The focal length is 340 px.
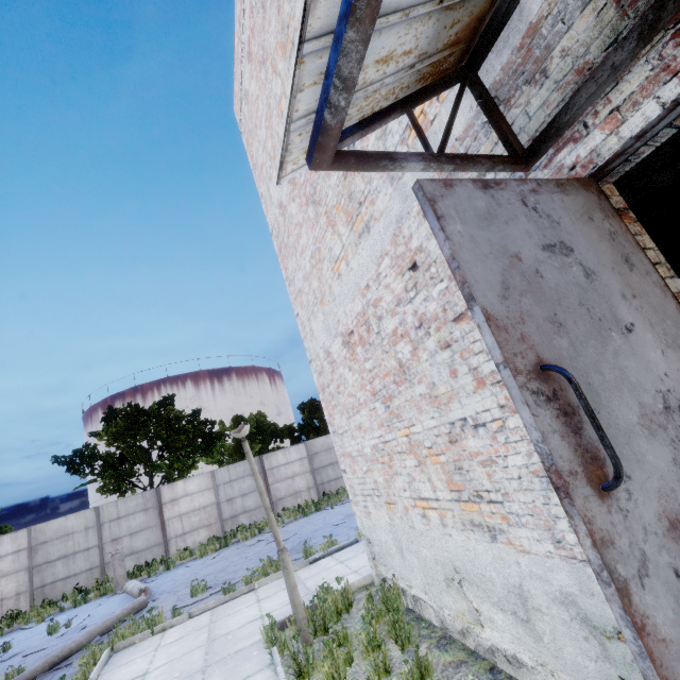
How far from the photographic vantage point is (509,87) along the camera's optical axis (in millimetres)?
2215

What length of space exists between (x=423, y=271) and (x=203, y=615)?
29.9 ft

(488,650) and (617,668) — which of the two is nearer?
(617,668)

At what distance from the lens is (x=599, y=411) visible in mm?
1218

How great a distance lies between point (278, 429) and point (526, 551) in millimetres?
27396

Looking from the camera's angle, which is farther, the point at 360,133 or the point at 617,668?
the point at 617,668

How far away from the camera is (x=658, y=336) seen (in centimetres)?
149

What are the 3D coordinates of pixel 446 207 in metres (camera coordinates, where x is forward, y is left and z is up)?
(1.41, -0.44, 0.55)

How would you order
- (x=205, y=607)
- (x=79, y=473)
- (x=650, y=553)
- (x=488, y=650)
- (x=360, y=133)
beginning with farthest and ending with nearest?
(x=79, y=473) → (x=205, y=607) → (x=488, y=650) → (x=360, y=133) → (x=650, y=553)

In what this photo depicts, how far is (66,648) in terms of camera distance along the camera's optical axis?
308 inches

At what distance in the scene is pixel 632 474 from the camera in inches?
45.3

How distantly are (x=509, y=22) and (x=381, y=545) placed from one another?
6456mm

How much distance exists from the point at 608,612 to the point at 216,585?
1064 cm

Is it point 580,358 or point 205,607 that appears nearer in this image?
point 580,358

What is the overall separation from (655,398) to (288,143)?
181 centimetres

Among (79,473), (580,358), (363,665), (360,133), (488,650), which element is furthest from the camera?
(79,473)

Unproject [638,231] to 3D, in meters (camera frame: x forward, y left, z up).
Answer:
(1.92, -1.69, 0.62)

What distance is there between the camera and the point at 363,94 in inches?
65.2

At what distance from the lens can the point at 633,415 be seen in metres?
1.26

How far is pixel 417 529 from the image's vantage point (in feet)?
14.6

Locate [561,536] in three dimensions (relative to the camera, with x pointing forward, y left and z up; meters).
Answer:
(2.47, -1.61, -1.42)

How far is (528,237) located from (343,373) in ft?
14.8

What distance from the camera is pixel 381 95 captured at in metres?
1.81
